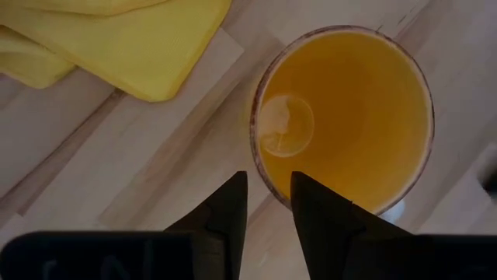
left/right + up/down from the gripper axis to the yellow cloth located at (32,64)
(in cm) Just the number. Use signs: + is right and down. -15.2, -4.8
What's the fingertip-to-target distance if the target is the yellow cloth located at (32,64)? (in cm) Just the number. 17.5
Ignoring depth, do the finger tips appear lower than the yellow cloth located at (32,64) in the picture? yes
